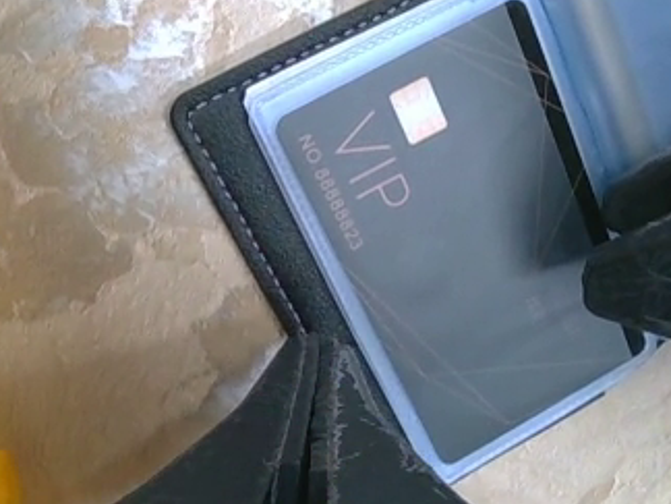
The estimated width of the dark credit card at 440,171 is 0.054 meters.
In camera coordinates, the dark credit card at 440,171 has a depth of 0.159 meters.
